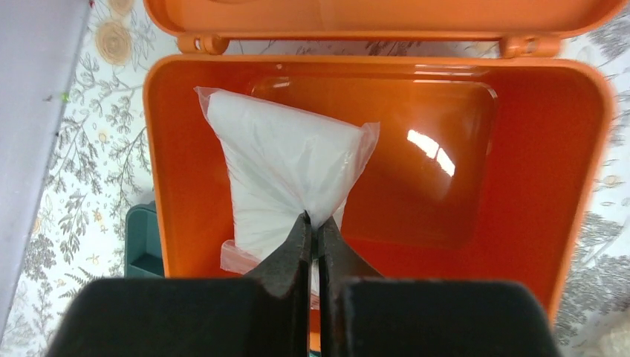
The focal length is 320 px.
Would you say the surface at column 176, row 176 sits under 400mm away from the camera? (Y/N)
Y
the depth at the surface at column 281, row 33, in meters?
0.147m from the camera.
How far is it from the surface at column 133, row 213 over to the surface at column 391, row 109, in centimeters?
Straight line: 26.8cm.
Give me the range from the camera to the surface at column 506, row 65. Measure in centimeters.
The depth is 13.0cm.
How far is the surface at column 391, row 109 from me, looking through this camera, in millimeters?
I'd estimate 260mm.
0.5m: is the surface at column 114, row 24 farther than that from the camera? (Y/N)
N
